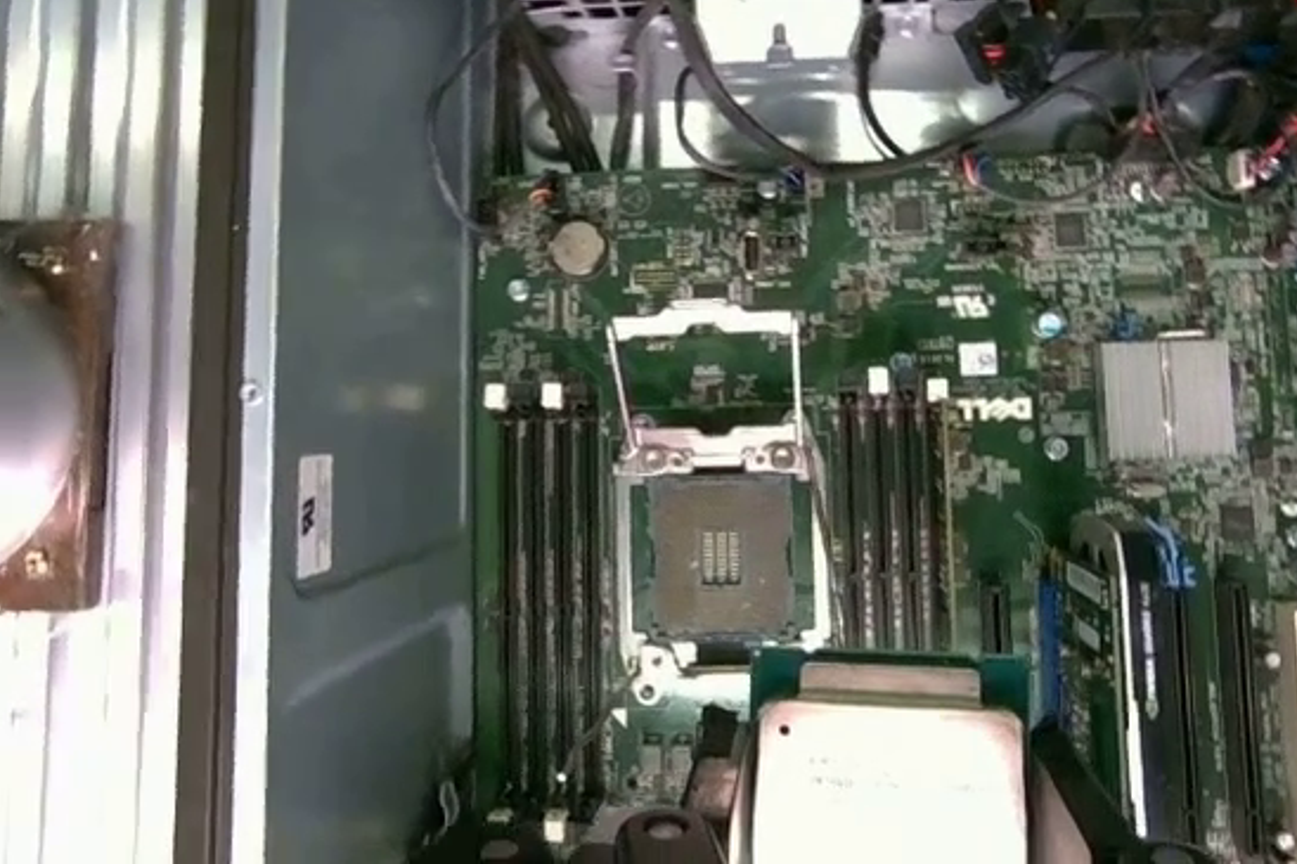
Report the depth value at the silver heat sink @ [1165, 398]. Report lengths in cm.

I'd estimate 32.7 cm.

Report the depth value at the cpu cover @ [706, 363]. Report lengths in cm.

I'd estimate 34.4 cm.

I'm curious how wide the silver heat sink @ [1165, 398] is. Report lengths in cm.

4.4 cm, roughly.

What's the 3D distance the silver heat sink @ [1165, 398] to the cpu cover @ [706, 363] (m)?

Somewhere around 0.163 m.

